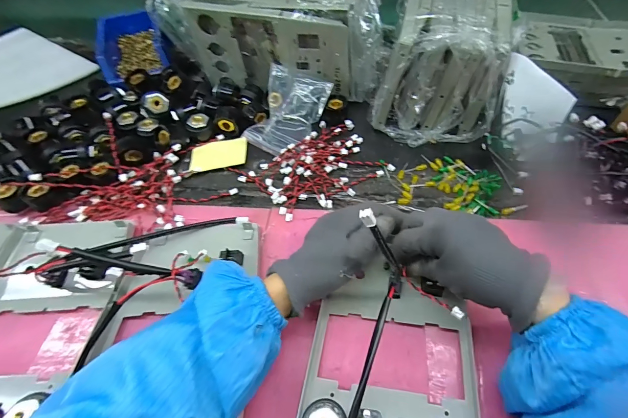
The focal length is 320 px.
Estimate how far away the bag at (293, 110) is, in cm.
49.5
